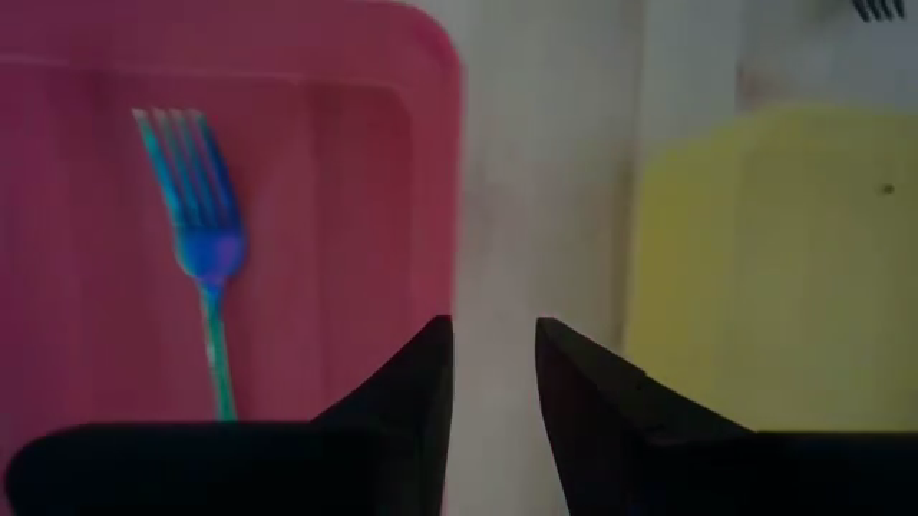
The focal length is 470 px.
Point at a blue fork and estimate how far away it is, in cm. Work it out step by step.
Position in the image: (202, 265)
Opposite edges: (181, 266), (244, 249)
Apparent size = √((244 - 181)² + (266 - 249)²) = 65 px
Real size ≈ 2.5 cm
Distance = focal length · real size / apparent size = 470 · 2.5 / 65 = 18.1 cm
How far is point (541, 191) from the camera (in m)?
0.206
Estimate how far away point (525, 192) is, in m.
0.205
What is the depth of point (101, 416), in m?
0.195
